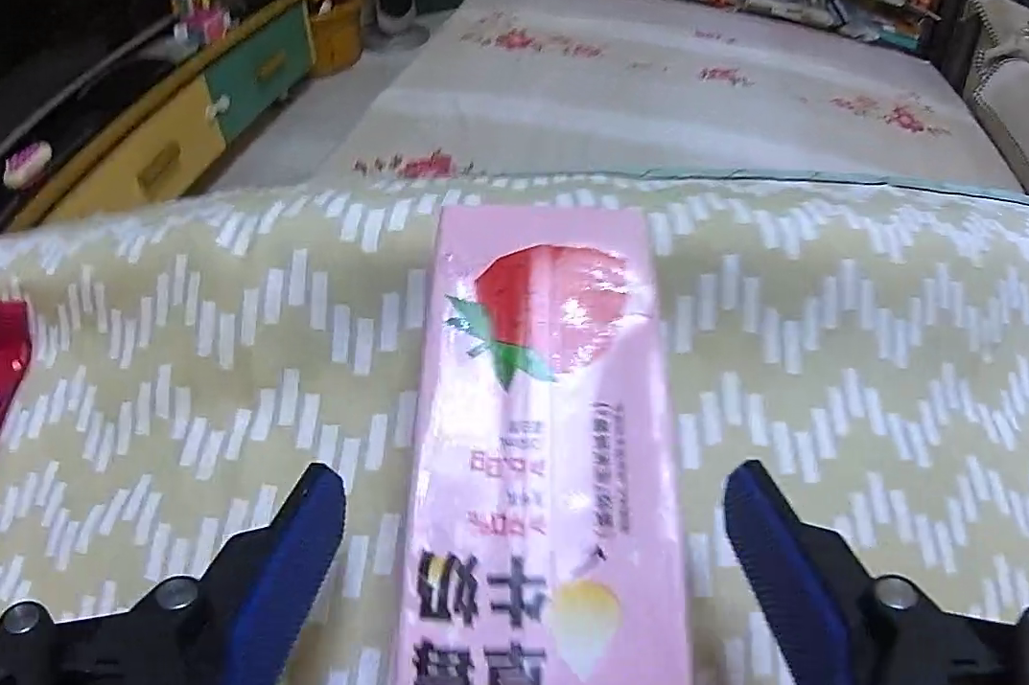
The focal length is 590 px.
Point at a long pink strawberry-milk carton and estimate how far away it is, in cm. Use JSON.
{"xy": [546, 507], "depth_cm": 9.6}
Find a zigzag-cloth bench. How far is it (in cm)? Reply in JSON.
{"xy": [915, 421], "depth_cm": 15.2}
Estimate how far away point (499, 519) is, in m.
0.095
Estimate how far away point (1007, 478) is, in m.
0.137
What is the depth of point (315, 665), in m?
0.112
